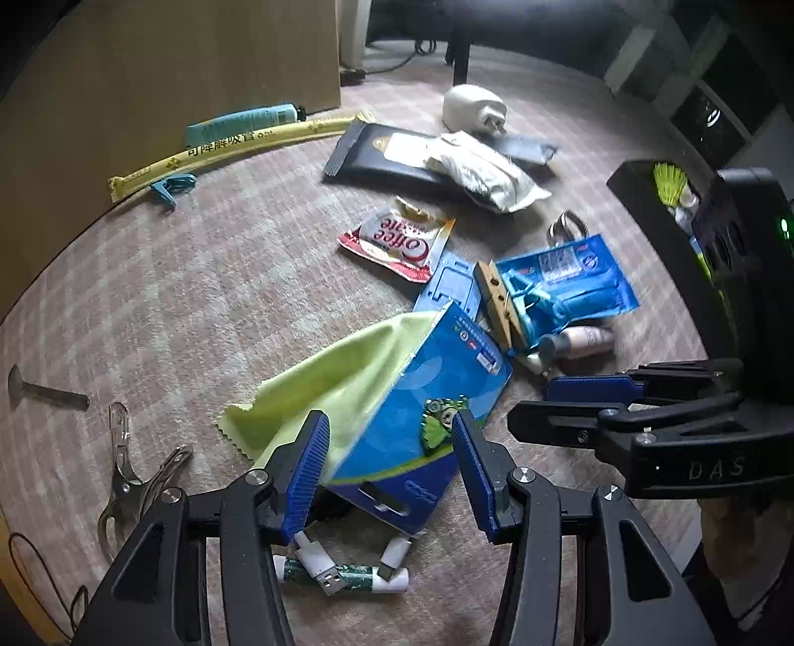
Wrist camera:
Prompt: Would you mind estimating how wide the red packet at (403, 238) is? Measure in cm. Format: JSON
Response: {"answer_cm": 5.4}

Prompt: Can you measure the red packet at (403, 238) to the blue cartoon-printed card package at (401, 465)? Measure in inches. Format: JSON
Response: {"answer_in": 5.2}

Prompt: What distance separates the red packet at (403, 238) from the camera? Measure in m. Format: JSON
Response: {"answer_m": 0.184}

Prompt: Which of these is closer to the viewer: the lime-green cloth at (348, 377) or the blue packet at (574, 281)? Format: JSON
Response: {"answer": "lime-green cloth"}

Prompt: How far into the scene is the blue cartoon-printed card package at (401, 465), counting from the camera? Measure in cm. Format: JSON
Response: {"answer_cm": 12.7}

